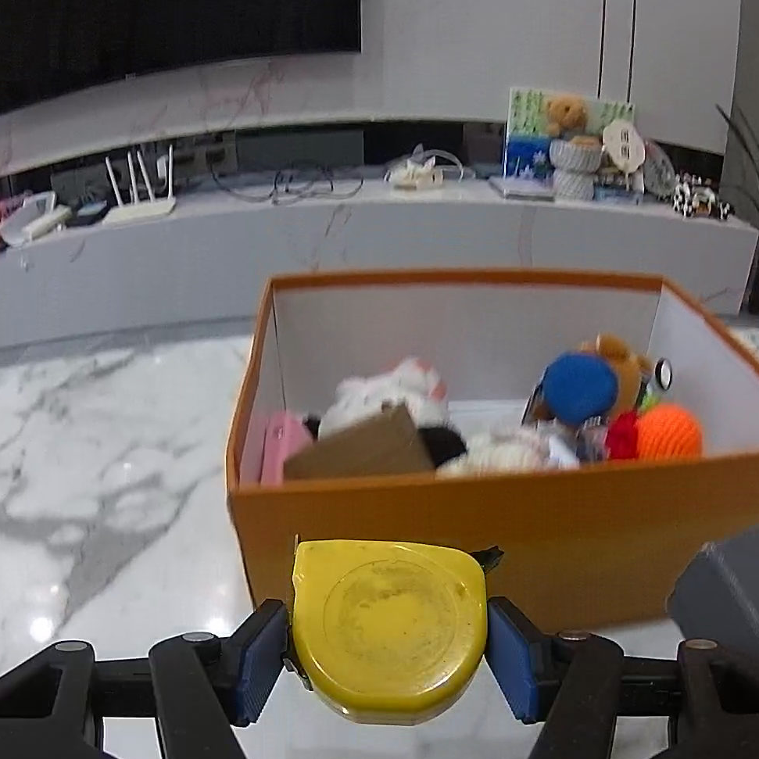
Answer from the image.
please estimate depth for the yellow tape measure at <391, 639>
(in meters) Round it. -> ~0.12 meters
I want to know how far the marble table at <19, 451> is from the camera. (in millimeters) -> ~418 millimeters
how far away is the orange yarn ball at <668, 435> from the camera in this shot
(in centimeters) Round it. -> ~26 centimeters
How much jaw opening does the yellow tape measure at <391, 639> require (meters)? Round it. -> ~0.04 meters
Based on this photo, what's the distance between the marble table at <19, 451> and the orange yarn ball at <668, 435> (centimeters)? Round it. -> ~47 centimeters
